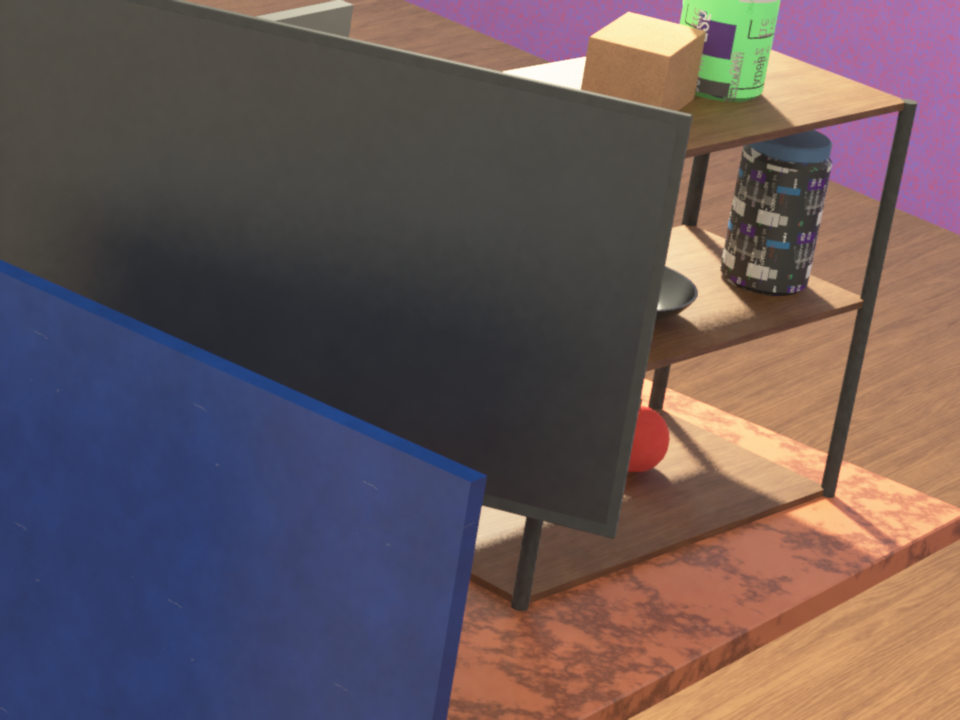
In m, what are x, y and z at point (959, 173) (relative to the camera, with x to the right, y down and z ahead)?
(0.972, -0.378, 6.397)

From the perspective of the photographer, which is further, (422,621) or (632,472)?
(632,472)

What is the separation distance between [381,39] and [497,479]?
451.4 cm

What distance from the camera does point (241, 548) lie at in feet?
8.13

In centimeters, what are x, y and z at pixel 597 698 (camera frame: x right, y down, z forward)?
(9.9, 28.5, 265.5)

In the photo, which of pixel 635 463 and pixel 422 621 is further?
pixel 635 463

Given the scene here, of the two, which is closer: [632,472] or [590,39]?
[590,39]

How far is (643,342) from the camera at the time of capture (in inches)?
102.31

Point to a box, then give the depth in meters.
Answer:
(644, 61), 2.768 meters

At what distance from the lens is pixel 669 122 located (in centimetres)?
253.1

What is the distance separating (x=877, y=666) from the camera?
14.842ft

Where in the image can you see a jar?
(777, 213)

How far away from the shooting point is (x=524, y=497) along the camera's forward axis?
2.67m

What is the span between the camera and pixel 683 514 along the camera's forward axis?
3015 mm

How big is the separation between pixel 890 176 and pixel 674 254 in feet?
0.76

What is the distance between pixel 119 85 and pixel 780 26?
13.598ft

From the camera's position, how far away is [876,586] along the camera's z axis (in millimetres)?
4777

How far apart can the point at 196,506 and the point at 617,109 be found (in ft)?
1.52

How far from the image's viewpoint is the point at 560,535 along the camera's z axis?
292.9 centimetres
